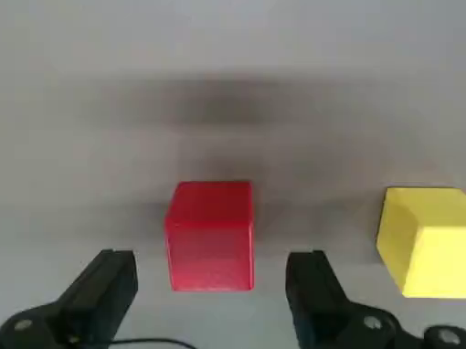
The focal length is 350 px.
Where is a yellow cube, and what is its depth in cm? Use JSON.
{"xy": [439, 241], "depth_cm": 19.1}
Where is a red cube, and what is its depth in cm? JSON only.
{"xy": [210, 233], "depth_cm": 18.5}
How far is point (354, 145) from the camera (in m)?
0.222
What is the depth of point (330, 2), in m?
0.193
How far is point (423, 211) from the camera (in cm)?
20.3
